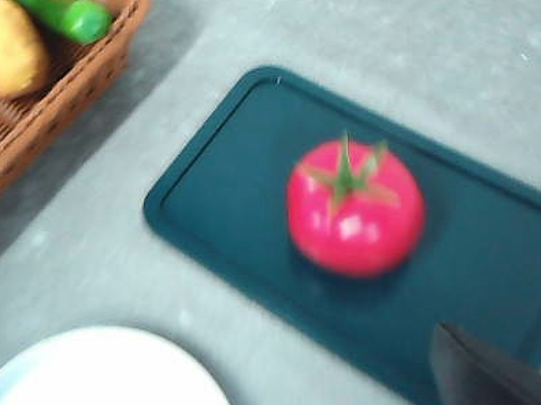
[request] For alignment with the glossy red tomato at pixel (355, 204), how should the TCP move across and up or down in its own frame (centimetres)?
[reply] 8.4 right, 5.7 down
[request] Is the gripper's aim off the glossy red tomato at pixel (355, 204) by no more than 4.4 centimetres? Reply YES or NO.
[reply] NO.
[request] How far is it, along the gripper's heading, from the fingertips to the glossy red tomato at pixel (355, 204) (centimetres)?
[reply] 21.6
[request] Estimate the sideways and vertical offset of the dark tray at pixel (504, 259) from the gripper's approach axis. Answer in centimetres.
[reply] 18.7 right, 10.4 down
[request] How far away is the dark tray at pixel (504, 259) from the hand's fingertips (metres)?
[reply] 0.322
